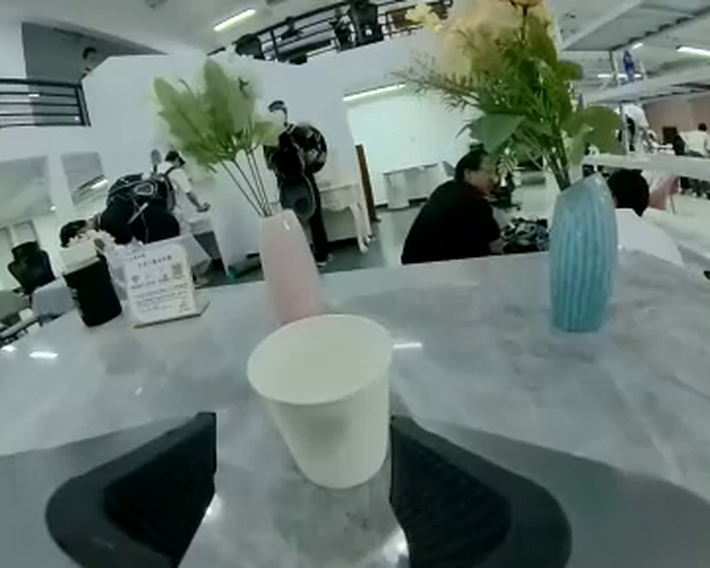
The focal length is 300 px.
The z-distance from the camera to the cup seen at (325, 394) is 11.5 cm.
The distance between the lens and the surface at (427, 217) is 168.8 cm.
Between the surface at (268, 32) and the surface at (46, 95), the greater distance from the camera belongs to the surface at (268, 32).
